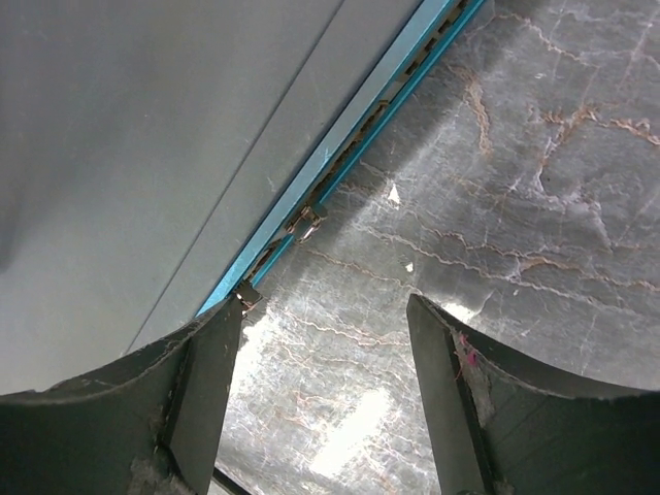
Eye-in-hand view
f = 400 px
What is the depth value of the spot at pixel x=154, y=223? About 14.9 centimetres.
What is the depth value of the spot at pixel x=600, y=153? About 12.2 centimetres.
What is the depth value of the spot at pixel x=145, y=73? About 13.0 centimetres.
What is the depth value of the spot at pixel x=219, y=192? About 13.2 centimetres.
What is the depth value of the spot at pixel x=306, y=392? About 20.6 centimetres.
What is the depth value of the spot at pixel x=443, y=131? About 13.9 centimetres.
